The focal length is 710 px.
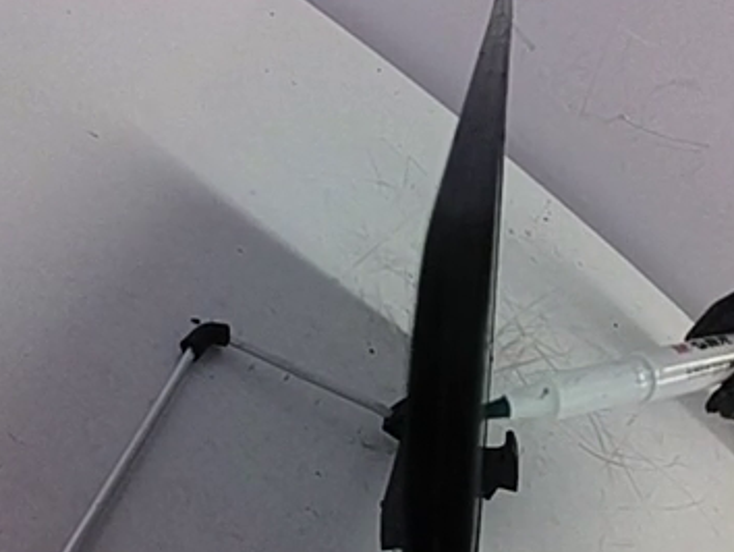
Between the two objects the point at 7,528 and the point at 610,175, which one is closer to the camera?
the point at 7,528

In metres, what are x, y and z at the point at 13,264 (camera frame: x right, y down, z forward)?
(-0.162, -0.008, 0.297)

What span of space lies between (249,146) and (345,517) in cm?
27.7

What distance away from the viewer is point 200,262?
36.5 centimetres

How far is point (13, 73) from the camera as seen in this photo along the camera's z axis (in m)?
0.399

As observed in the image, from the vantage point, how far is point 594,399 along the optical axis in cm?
12.0

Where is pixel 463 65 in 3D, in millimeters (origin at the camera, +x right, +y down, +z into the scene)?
(102, -233, 752)

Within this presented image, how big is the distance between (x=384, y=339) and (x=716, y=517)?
0.280 metres

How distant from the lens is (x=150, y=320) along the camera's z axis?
31.8cm

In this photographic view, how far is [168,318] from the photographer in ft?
1.065

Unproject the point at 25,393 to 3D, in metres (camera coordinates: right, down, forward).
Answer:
(-0.135, 0.043, 0.255)

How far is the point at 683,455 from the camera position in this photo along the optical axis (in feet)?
1.570

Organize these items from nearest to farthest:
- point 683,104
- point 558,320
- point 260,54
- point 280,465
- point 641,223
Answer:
point 280,465 → point 558,320 → point 260,54 → point 683,104 → point 641,223

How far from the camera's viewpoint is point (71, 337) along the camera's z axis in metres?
0.287

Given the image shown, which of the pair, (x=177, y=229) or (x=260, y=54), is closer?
(x=177, y=229)

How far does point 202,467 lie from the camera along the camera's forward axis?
27.3 centimetres

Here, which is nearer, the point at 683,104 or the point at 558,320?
the point at 558,320

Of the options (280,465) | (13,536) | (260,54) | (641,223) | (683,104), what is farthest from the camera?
(641,223)

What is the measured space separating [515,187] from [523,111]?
0.109 meters

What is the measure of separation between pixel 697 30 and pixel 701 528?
48.5 cm

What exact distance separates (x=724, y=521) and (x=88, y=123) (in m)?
0.507

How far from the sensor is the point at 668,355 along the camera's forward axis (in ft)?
0.407

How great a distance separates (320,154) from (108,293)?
0.799ft
